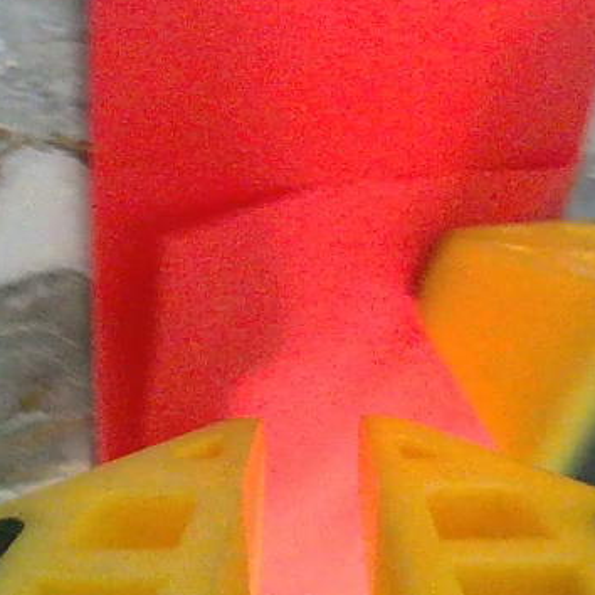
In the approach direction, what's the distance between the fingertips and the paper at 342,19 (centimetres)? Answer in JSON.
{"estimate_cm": 2.3}

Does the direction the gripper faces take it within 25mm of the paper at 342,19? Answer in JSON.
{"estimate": false}

